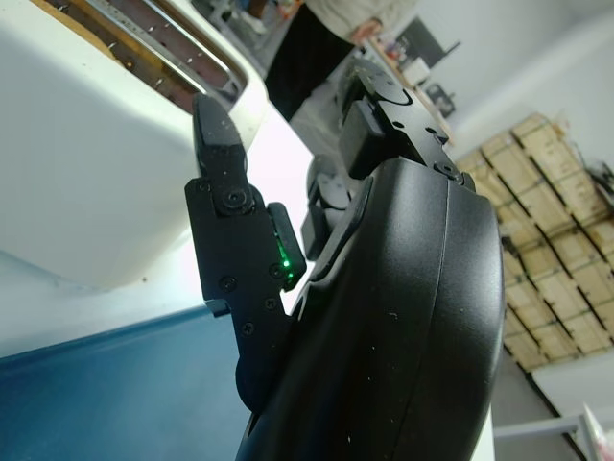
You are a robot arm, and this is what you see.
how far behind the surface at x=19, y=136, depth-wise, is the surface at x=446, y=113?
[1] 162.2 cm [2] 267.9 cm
2
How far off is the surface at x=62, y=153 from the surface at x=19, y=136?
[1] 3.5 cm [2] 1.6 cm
2
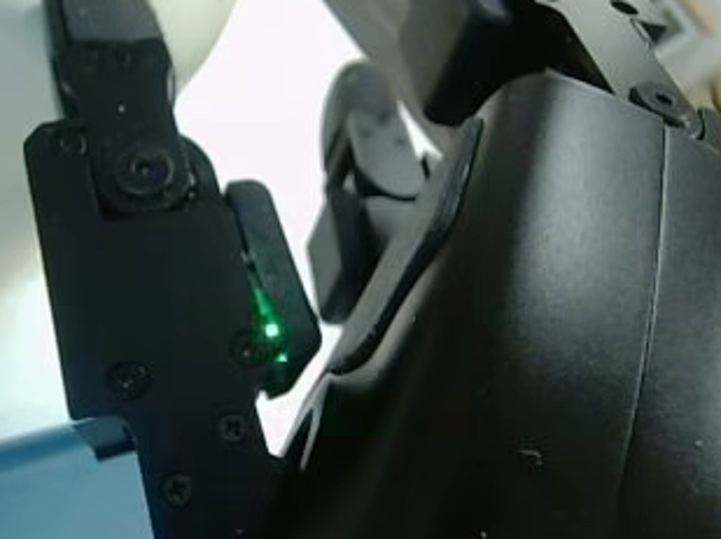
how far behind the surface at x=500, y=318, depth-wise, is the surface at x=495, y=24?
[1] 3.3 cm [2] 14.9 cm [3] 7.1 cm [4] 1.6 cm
1
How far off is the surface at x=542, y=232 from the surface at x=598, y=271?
0.6 cm
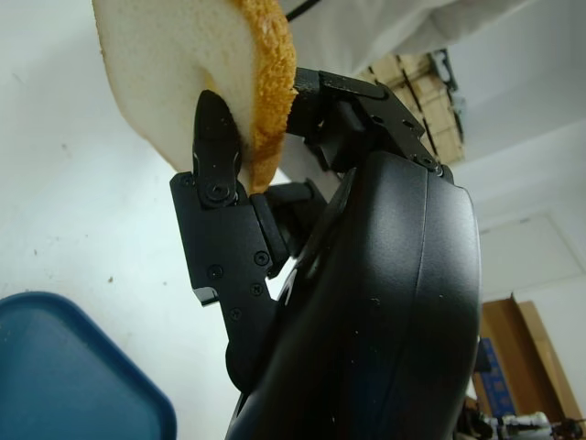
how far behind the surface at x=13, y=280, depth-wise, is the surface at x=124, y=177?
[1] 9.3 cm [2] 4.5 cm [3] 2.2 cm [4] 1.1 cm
1
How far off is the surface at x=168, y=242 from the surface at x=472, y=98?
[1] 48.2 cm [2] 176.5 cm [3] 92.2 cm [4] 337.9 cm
4
